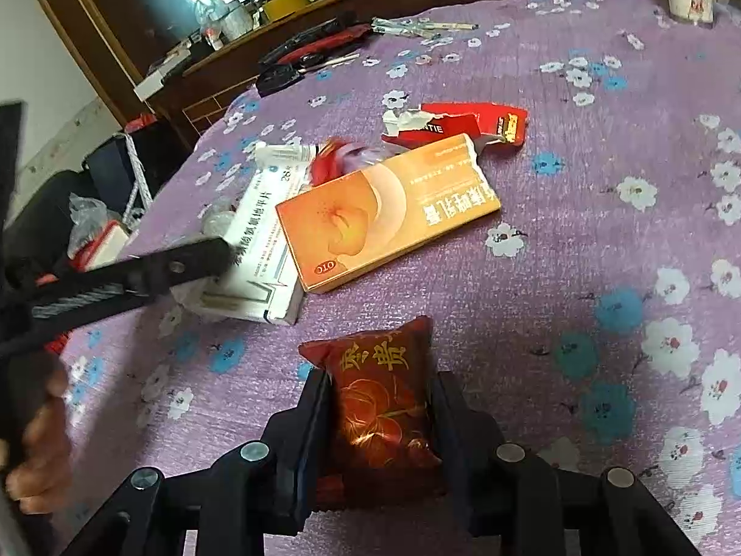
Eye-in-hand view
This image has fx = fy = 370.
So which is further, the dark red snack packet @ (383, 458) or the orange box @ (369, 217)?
The orange box.
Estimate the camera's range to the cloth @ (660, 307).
11.7 cm.
